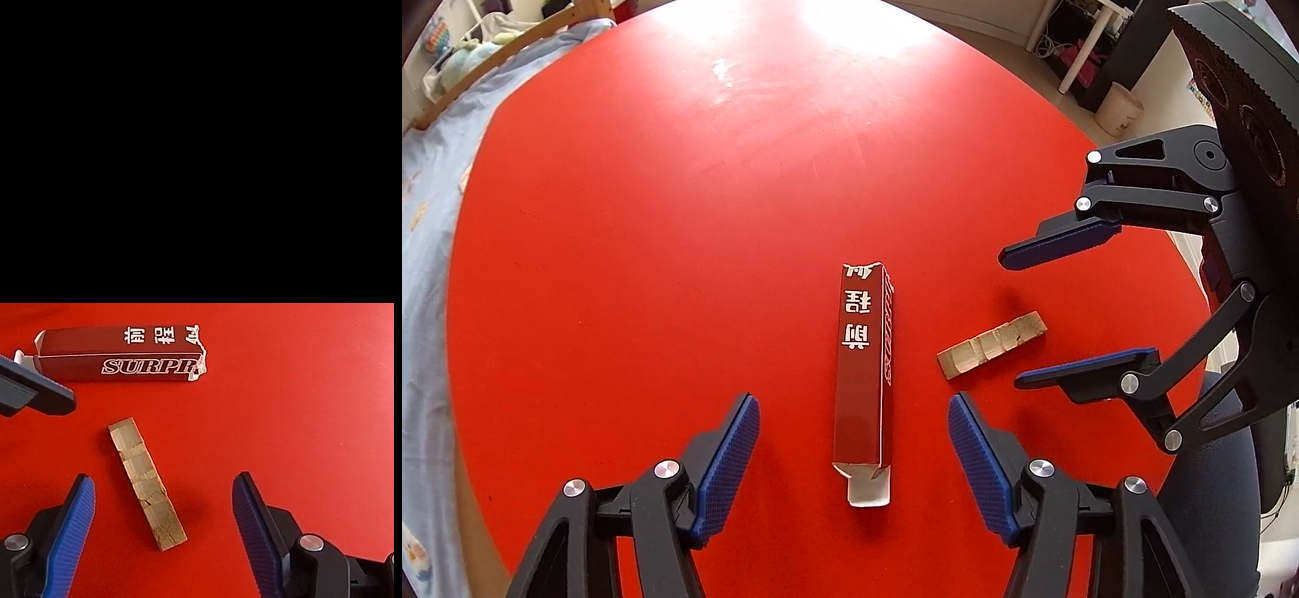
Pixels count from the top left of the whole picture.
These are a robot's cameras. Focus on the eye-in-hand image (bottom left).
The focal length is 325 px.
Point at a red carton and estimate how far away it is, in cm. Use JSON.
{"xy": [122, 360], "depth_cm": 14.9}
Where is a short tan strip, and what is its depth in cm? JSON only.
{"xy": [147, 484], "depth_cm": 13.1}
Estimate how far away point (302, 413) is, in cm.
14.9
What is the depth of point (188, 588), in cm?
11.8
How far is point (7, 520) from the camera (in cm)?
12.9
